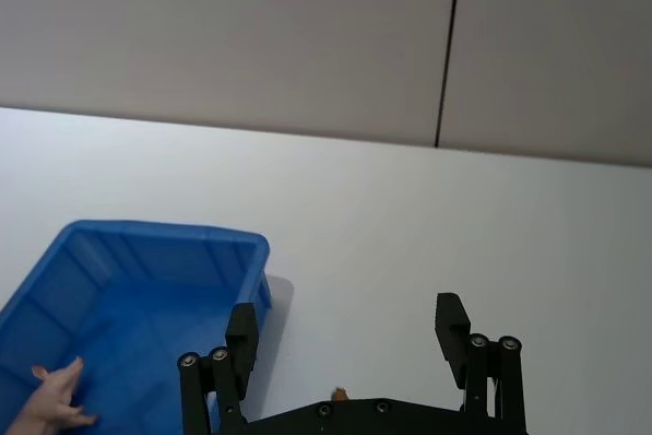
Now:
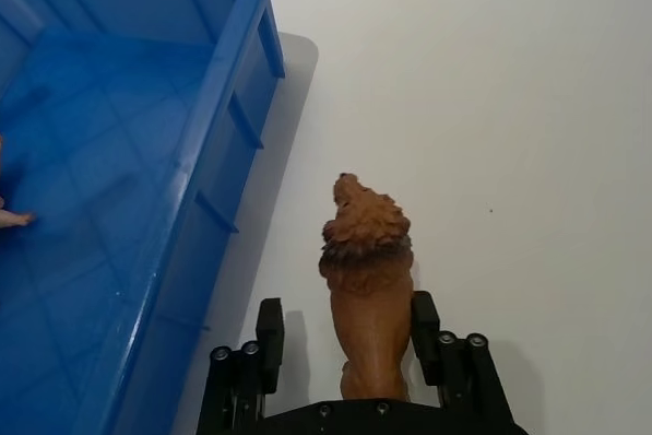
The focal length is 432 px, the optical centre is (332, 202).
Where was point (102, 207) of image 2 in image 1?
[145, 407]
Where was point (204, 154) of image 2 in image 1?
hidden
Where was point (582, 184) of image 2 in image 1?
hidden
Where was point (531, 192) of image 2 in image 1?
[433, 384]
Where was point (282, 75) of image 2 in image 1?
[269, 307]
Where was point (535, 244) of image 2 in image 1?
hidden
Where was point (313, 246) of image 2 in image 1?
hidden
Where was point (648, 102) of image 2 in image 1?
[503, 316]
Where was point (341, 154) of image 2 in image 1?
[308, 362]
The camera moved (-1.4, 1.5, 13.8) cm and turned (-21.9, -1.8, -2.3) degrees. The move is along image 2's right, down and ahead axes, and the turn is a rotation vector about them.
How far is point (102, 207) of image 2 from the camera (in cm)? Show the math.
Match in image 1: (145, 407)
Lens distortion: small
Corrected for the turn = (145, 407) rotated by (21.9, 1.8, 2.3) degrees = (173, 221)
Disparity in x = 173 - 102 = 71 px
Pixels from centre = 173 - 332 = -159 px
Depth = (focal length · move right - pixels from centre · move ahead) / disparity = (432 · (-1.4) - (-159) · 13.8) / 71 = (-604.8 - (-2194.2)) / 71 = 1589.4 / 71 = 22.4 cm
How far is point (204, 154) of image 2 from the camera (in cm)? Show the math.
Match in image 1: hidden, so can't triangulate
Depth by eye ≈ 15.4 cm
